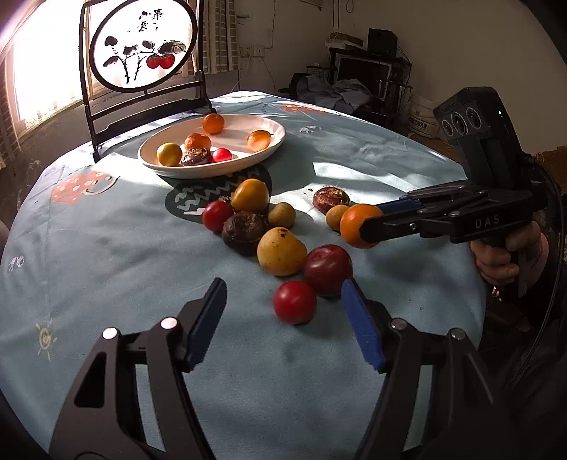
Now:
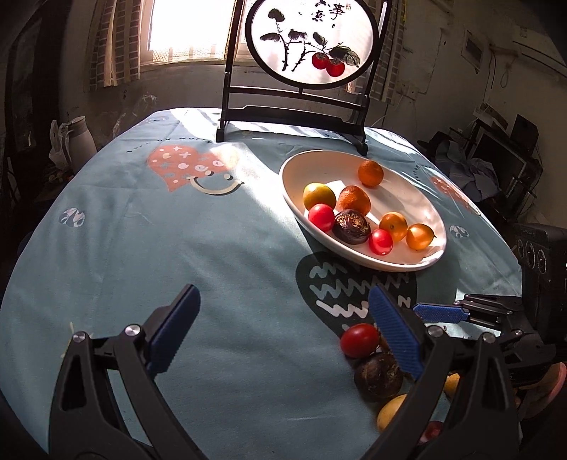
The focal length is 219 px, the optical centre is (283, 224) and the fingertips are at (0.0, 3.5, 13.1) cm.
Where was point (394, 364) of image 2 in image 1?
[249, 216]
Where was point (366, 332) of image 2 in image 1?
[215, 205]
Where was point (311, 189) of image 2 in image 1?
[161, 150]
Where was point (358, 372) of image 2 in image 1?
[222, 234]
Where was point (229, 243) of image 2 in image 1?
[116, 210]
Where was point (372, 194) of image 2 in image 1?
[219, 136]
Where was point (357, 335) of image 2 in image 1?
[207, 209]
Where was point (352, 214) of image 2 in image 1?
[193, 149]
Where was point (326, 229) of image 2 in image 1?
[176, 165]
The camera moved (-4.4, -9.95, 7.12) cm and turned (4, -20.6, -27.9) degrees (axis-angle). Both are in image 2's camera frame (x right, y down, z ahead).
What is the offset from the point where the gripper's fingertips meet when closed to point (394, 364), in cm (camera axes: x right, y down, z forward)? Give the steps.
Match in image 1: (249, 216)
Lens distortion: too large to triangulate
Depth ≈ 12.7 cm
Right of the camera ≈ 8.6 cm
Down from the camera ≈ 10.9 cm
From the fingertips = (right, down, depth) - fingertips = (8.6, 10.9, 12.7) - (0.0, 3.5, 13.1) = (8.6, 7.4, -0.4) cm
If I closed now, would that point be between the fingertips? no
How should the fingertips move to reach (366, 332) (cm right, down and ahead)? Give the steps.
Match in image 1: (215, 205)
Lens distortion: too large to triangulate
Depth ≈ 14.4 cm
Right of the camera ≈ 6.4 cm
Down from the camera ≈ 8.3 cm
From the fingertips = (right, down, depth) - fingertips = (6.4, 8.3, 14.4) - (0.0, 3.5, 13.1) = (6.4, 4.8, 1.3) cm
If I closed now, would that point be between the fingertips? no
